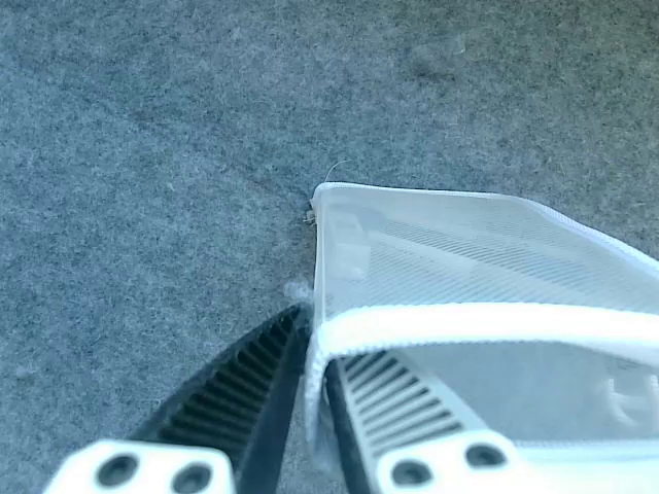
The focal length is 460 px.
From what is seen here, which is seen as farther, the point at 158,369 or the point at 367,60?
the point at 367,60

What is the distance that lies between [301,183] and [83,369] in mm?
169

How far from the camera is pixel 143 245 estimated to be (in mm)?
282

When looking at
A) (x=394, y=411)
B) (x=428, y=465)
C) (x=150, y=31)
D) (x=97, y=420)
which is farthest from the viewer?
(x=150, y=31)

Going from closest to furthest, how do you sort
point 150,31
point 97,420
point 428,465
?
point 428,465 → point 97,420 → point 150,31

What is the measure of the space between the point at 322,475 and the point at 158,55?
0.278 m

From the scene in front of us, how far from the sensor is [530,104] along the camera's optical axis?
30.5 cm

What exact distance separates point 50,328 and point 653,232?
376mm

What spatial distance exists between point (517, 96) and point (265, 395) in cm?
27.9

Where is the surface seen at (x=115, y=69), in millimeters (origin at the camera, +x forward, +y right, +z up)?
(295, -135, 113)

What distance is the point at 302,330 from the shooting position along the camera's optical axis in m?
0.124

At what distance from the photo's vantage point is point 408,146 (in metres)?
0.297

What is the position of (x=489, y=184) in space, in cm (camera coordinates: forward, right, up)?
(29.7, 10.2, 4.0)

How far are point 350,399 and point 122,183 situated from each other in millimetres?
241

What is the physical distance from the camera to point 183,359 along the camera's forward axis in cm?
27.5

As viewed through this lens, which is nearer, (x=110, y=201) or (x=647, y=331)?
(x=647, y=331)

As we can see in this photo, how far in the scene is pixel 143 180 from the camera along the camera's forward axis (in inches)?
11.31

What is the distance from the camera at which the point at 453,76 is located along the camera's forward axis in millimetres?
305

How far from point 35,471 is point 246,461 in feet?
0.843

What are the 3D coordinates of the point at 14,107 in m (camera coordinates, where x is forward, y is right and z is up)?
(0.289, -0.196, 0.087)

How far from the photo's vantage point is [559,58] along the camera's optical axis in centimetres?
31.0

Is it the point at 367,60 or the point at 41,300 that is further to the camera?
the point at 367,60

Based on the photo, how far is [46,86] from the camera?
0.292m
